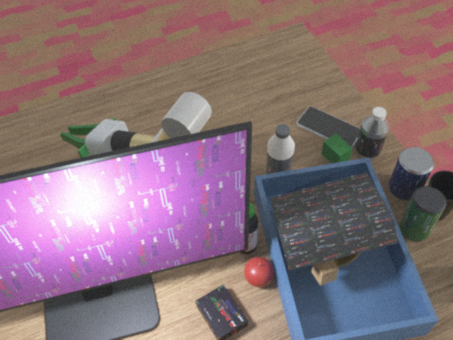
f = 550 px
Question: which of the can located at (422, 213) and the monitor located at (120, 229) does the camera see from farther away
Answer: the can

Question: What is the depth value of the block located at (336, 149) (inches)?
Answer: 49.9 inches

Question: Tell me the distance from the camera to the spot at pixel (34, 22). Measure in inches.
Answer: 106.2 inches

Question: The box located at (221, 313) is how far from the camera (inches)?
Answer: 41.8 inches

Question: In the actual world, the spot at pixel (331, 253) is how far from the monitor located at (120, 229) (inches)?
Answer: 15.2 inches

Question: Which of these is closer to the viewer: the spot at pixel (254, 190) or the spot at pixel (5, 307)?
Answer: the spot at pixel (5, 307)

